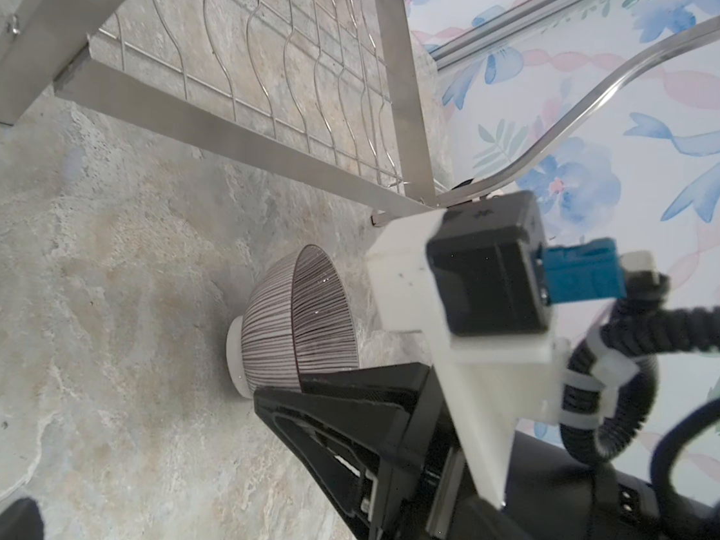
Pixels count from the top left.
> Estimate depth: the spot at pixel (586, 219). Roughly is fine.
31 in
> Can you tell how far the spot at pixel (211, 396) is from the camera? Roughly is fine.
10 in
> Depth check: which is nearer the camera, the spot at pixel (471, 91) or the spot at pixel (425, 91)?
The spot at pixel (425, 91)
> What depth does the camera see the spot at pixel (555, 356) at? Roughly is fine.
5 in
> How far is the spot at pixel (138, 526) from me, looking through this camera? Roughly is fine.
8 in
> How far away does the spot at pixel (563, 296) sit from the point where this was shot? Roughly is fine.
5 in
